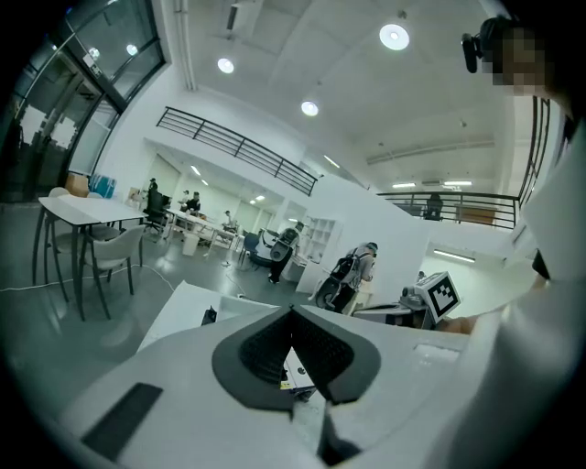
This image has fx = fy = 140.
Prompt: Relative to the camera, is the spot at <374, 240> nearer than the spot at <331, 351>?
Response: No

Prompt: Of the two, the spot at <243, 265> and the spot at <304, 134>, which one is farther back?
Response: spot at <304, 134>

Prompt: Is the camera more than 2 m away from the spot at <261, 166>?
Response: Yes

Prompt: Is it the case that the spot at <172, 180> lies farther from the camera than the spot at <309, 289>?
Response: Yes

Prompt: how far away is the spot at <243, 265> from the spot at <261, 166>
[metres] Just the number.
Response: 3.19

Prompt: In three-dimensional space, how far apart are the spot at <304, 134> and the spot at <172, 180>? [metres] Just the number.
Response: 5.29

